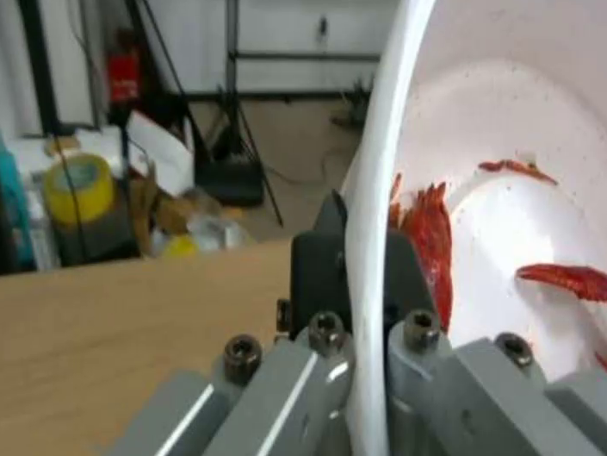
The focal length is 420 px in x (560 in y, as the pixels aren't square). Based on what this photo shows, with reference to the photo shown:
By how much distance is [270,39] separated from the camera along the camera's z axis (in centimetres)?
260.9

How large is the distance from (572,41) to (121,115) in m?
2.248

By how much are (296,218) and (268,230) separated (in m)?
0.161

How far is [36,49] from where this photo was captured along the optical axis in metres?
1.006

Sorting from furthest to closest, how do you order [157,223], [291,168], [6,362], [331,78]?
[331,78] → [291,168] → [157,223] → [6,362]

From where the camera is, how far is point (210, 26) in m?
2.459

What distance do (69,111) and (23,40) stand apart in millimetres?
448

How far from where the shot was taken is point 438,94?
0.689 ft

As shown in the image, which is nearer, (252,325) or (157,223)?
(252,325)

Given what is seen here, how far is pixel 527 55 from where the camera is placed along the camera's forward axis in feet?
0.704

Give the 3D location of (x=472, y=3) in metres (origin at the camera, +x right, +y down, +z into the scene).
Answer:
(0.076, -0.076, 0.185)

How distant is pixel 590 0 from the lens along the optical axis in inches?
7.70

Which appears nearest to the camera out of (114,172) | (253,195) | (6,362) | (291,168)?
(6,362)

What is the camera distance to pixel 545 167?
0.225 metres

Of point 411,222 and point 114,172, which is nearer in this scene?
point 411,222

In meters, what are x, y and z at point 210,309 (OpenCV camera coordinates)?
(-0.123, 0.080, 0.554)

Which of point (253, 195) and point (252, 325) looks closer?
point (252, 325)

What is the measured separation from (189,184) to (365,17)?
1601mm

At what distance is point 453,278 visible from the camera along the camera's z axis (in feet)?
0.673

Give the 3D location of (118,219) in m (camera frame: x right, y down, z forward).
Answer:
(-0.389, -0.014, 0.875)

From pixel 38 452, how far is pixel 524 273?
45.0 centimetres

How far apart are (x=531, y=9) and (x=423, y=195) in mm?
84

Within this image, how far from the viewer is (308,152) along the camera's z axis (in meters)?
2.395
